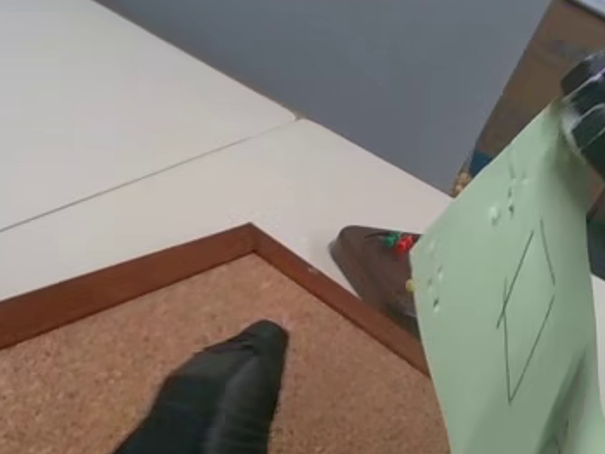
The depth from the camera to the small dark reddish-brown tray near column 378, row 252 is 38.1 cm.
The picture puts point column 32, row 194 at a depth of 32.4 cm.
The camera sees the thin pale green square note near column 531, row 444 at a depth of 10.2 cm.
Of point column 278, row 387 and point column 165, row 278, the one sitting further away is point column 165, row 278.
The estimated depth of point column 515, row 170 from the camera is 11.3 cm.
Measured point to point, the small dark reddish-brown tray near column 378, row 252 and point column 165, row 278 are 13.5 cm apart.
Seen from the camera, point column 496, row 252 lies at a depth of 11.0 cm.
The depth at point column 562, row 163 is 11.3 cm.
